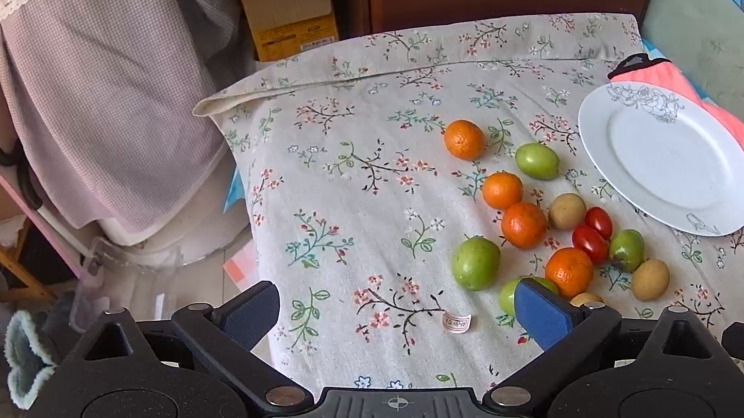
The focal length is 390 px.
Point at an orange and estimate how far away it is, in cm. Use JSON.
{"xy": [569, 268], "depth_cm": 21.5}
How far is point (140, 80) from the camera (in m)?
0.389
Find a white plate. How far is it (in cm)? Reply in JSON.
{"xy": [663, 153], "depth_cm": 30.6}
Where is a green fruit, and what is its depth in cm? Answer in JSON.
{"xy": [474, 264], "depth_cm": 22.3}
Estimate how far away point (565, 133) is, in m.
0.330
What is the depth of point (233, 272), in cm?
57.5
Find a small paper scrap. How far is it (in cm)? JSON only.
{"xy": [457, 325], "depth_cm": 22.1}
